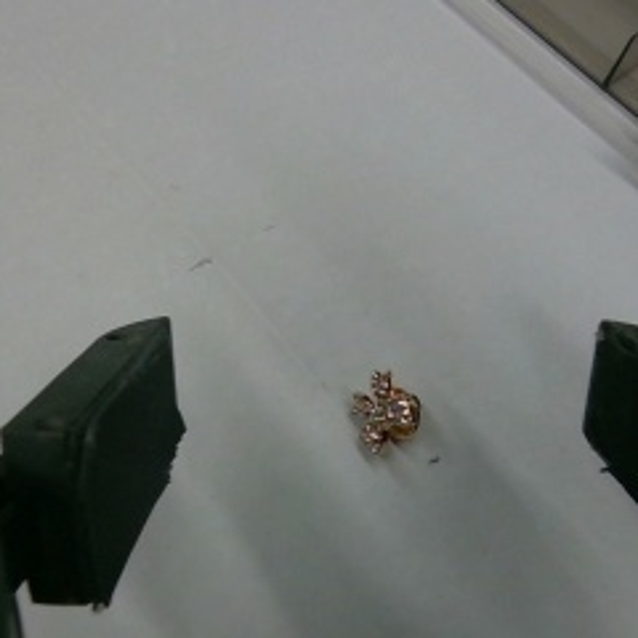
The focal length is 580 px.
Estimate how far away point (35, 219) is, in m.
0.144
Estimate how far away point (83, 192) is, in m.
0.148
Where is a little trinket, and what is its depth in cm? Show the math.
Pixel: (384, 410)
Edge pixels: (362, 439), (404, 391)
Apparent size = sqrt((404 - 362)^2 + (439 - 391)^2) = 64 px
Real size ≈ 1.4 cm
Distance from the camera = focal length * real size / apparent size = 580 * 1.4 / 64 = 12.7 cm
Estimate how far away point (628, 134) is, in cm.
16.0
